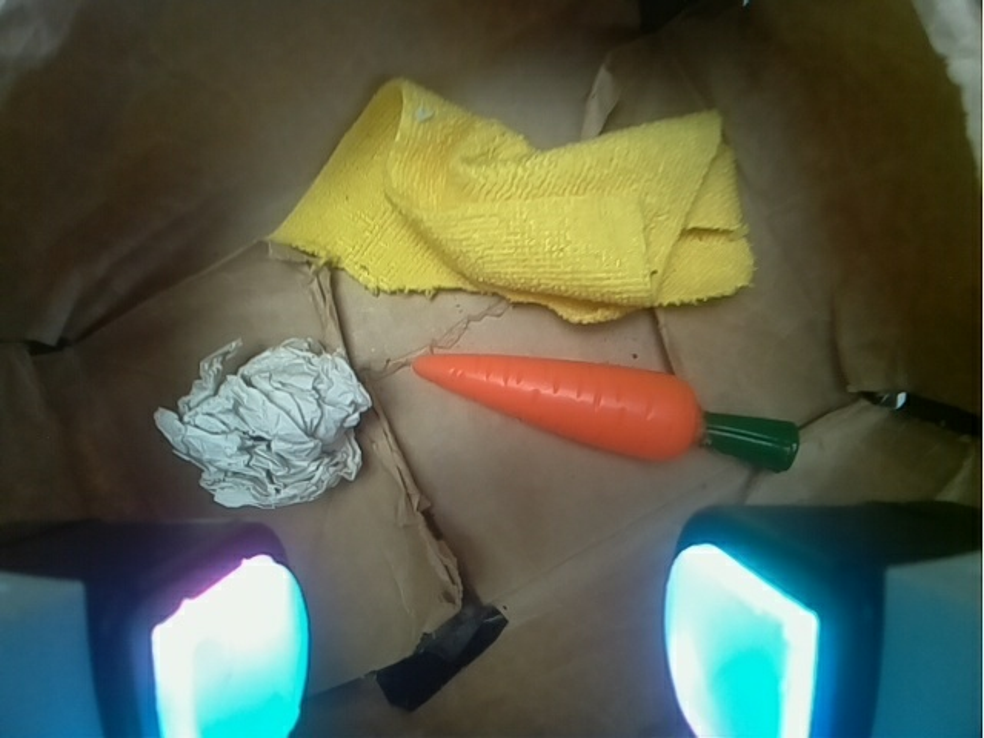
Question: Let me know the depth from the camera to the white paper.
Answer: about 14.8 cm

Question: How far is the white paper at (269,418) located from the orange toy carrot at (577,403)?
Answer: about 9.8 cm

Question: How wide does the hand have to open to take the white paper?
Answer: about 5.7 cm

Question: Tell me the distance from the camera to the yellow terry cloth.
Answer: about 15.3 cm

